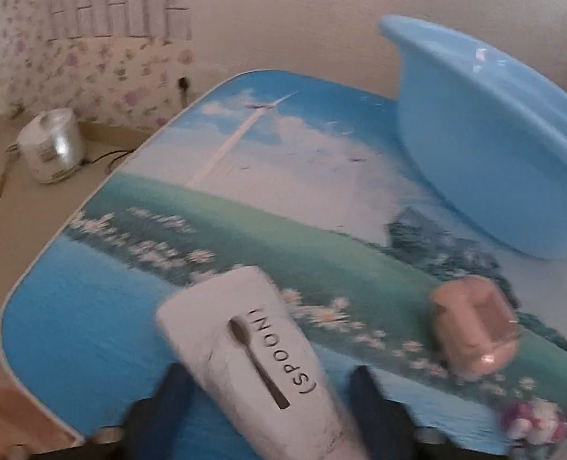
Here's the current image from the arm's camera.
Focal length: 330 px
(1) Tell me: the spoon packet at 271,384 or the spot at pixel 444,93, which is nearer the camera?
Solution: The spoon packet at 271,384
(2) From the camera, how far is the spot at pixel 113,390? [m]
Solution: 0.110 m
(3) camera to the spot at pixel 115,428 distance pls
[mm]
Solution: 68 mm
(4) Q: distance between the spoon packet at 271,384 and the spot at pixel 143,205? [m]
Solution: 0.129 m
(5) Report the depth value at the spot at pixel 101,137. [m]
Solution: 1.118 m
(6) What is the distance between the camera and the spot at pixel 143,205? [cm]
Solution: 18.1 cm
